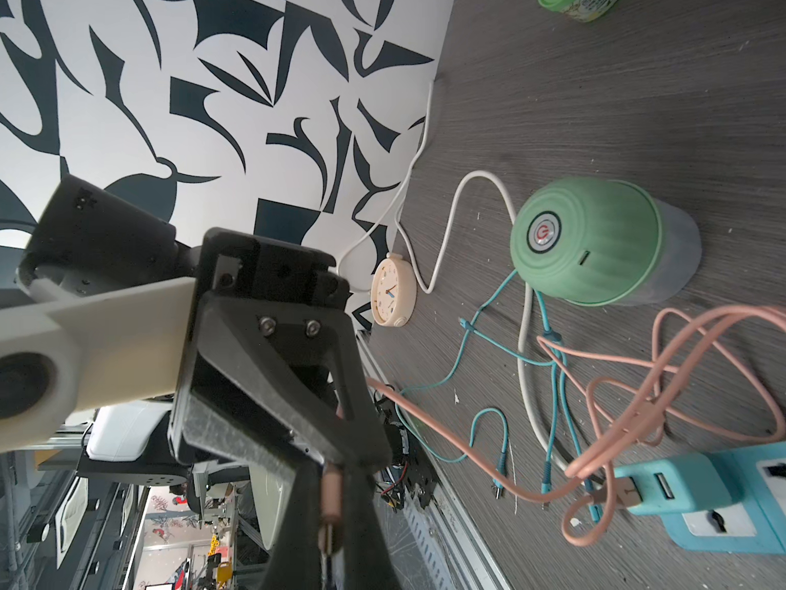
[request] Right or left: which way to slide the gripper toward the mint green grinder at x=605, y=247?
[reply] Right.
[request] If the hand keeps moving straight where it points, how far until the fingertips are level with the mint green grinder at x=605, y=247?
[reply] 5.7 inches.
